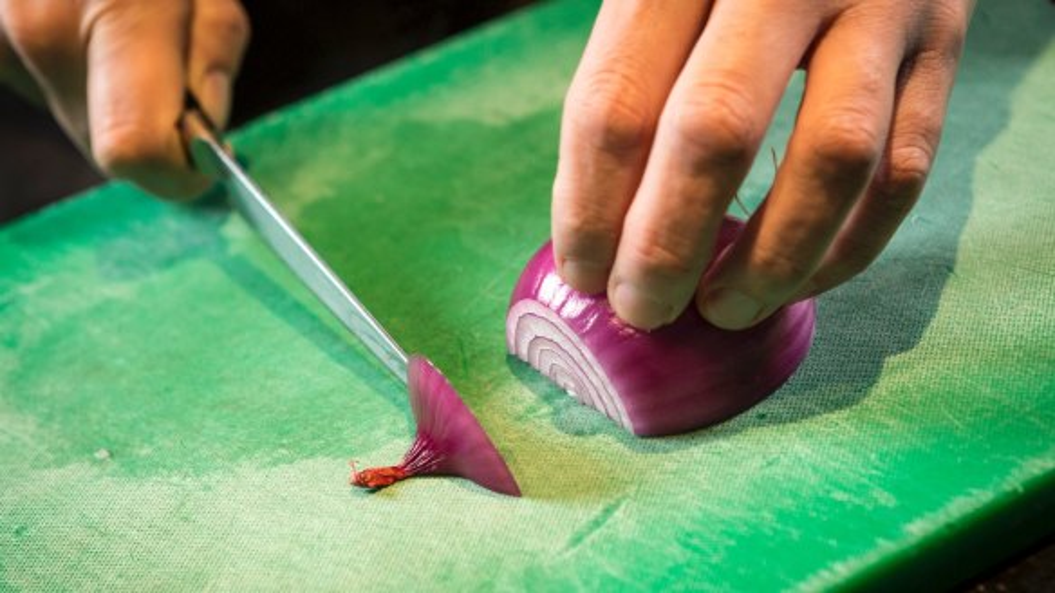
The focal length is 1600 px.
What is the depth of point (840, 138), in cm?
32.7
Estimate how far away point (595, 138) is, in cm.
34.2
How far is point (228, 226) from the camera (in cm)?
50.5
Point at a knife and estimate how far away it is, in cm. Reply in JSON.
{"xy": [284, 234], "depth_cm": 44.3}
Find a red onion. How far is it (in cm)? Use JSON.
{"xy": [651, 360], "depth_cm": 36.8}
